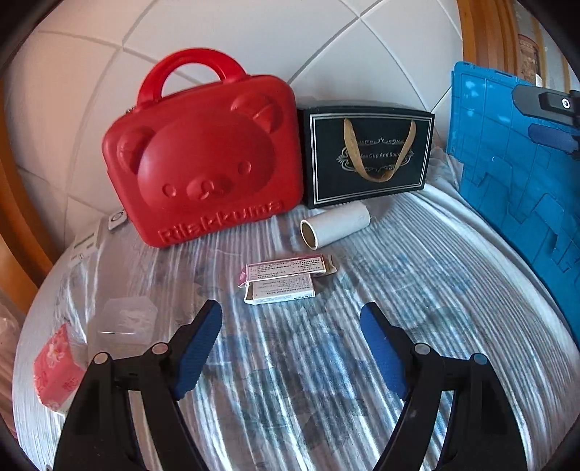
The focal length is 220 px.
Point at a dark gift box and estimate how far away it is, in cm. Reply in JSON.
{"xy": [368, 155], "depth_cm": 34.3}
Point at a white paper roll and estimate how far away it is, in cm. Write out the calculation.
Location: (335, 225)
Opposite edges: (302, 237), (369, 212)
Apparent size = sqrt((369 - 302)^2 + (237 - 212)^2) = 72 px
Physical size ≈ 10.7 cm
Distance from the camera = focal length * physical size / apparent size = 220 * 10.7 / 72 = 32.7 cm
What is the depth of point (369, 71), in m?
0.441
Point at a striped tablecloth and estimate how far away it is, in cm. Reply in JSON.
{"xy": [326, 380], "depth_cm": 18.4}
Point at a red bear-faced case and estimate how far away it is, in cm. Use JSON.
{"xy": [206, 159], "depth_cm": 24.8}
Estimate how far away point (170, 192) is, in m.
0.258
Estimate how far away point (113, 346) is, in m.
0.209
